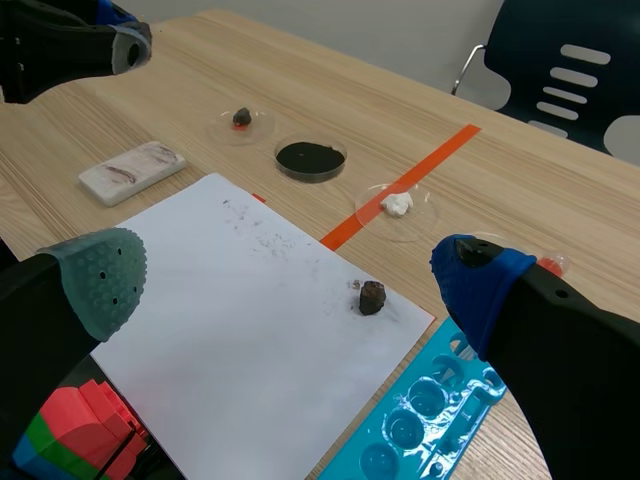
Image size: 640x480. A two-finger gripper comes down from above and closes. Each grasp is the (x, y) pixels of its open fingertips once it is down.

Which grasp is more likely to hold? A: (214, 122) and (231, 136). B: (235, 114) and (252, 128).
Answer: B

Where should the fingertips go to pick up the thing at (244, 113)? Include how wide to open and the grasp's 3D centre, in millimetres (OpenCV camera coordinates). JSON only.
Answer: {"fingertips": [[224, 128], [258, 116]], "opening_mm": 54, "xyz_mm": [-116, -158, 535]}

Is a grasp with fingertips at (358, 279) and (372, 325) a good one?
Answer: Yes

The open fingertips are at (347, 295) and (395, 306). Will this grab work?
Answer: Yes

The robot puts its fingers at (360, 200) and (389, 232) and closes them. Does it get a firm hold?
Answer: No

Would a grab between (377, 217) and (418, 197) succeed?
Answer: Yes

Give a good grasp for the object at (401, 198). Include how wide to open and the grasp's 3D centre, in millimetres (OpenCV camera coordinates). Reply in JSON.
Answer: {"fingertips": [[378, 195], [415, 216]], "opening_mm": 50, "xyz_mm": [77, -35, 432]}

